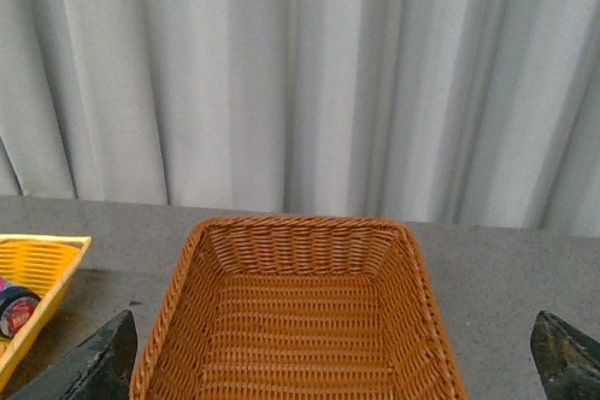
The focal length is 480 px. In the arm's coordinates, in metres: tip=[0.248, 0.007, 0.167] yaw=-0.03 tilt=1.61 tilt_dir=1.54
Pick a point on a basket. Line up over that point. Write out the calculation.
Basket: pixel (296, 375)
Spot straight below the gripper: below the picture
Offset right in the picture ≈ -0.003 m
Offset up in the picture ≈ 0.232 m
Picture right, in the arm's axes = (cos(yaw), sin(yaw)) = (cos(-0.03), sin(-0.03)) = (1.000, -0.030)
Picture up, in the arm's axes = (-sin(yaw), cos(yaw)) = (0.030, 1.000)
Move = offset right * picture right + offset up * picture up = -0.003 * (1.000, -0.030) + 0.232 * (0.030, 1.000) = (0.004, 0.232) m
Goal = tip + move = (0.248, 0.007) + (0.004, 0.232) = (0.252, 0.239) m
Distance to move = sqrt(0.004^2 + 0.232^2) = 0.232 m
Lined up before the move (within 0.02 m)? 0.232 >= 0.02, so no
